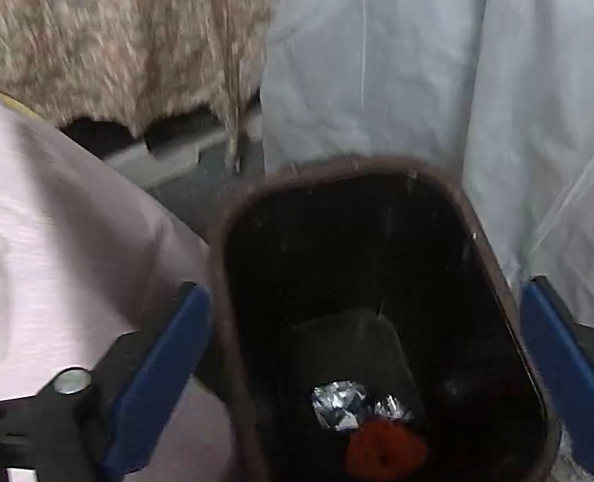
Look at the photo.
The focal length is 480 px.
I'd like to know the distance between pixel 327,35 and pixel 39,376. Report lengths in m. 0.49
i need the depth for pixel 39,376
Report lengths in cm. 15
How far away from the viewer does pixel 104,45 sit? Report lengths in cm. 64
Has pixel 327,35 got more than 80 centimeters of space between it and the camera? Nope.
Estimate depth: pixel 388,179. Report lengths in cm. 40
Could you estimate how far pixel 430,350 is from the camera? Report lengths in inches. 20
